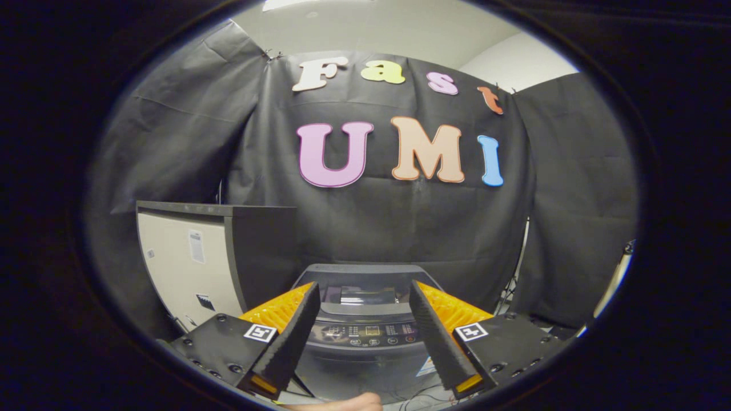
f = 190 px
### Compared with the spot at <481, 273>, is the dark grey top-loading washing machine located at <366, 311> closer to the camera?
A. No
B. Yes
B.

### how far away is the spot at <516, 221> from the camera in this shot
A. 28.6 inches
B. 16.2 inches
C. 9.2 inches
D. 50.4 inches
A.

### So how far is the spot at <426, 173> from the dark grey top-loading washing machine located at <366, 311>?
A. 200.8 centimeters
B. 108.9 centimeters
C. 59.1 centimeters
C.

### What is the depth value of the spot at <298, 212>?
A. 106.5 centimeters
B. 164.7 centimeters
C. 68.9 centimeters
C.

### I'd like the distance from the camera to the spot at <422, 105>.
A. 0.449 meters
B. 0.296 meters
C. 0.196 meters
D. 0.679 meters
D.

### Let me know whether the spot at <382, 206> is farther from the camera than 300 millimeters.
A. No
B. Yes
B.

